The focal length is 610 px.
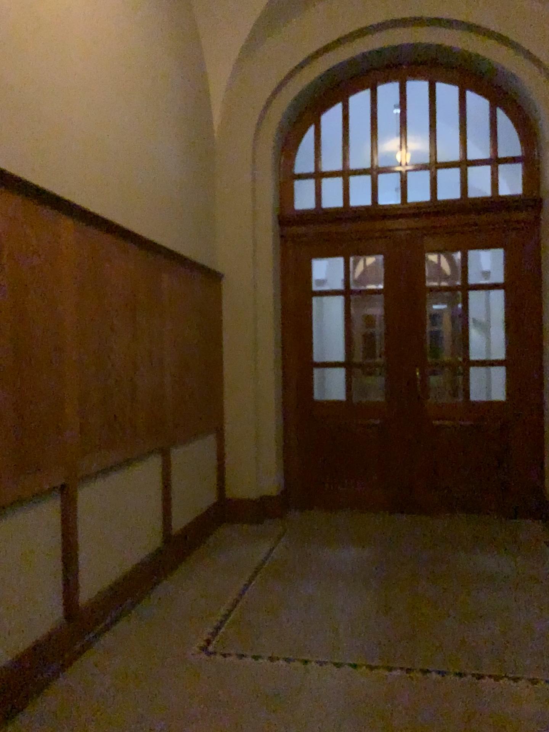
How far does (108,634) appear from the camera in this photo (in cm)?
322

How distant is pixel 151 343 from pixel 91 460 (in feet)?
3.44

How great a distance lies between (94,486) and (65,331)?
0.88 metres

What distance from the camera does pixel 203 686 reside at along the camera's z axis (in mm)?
2709

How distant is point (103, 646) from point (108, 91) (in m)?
3.03

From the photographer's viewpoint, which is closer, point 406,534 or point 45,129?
point 45,129

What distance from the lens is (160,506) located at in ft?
13.9

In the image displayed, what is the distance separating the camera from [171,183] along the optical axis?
15.1 ft

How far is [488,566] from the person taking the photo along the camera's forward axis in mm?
4234

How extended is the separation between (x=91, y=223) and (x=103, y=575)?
191 centimetres

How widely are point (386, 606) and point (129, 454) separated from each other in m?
1.77

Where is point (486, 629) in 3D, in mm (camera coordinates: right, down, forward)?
(1132, 1443, 3268)

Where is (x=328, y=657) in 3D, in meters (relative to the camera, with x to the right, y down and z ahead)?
(0.27, 1.45, 2.97)

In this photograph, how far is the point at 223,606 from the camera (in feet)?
11.7

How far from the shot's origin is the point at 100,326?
3.34 meters

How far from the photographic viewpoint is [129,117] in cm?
383

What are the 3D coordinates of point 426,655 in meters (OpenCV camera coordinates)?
(0.75, 1.45, 3.00)

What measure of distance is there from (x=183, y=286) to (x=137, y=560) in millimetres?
1986

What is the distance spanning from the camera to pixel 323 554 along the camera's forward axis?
449 cm
